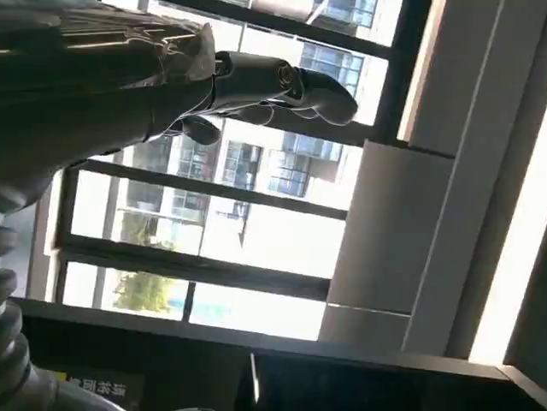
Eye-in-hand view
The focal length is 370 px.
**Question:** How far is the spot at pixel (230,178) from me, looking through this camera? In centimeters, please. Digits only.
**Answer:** 209.1

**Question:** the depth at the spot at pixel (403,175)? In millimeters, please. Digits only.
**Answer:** 1947

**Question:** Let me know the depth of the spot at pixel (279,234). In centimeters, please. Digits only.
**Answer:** 213.4

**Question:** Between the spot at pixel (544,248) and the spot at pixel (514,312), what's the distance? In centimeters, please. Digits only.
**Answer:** 24.1

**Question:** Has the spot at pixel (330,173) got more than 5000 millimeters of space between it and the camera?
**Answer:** no

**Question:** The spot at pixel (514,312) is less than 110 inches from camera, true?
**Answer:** yes

